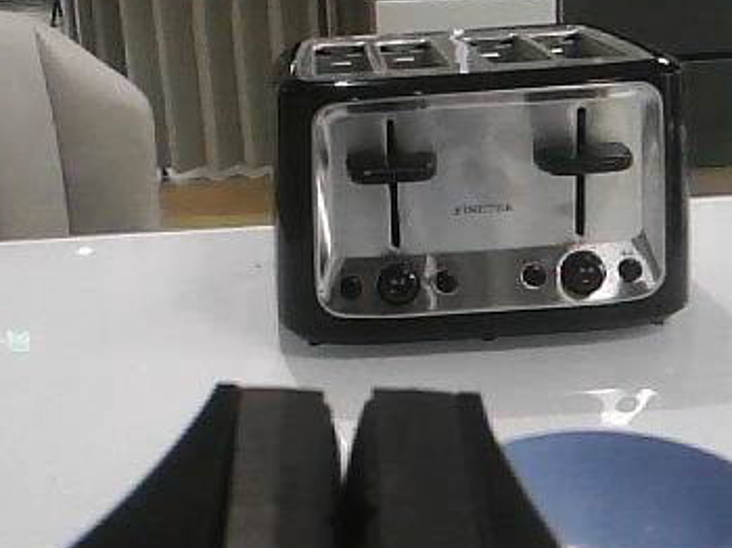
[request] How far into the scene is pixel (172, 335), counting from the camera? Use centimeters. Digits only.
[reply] 70.2
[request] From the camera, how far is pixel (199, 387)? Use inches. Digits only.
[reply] 24.5
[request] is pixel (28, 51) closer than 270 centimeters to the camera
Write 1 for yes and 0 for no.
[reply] 1
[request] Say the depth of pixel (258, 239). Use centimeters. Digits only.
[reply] 89.2
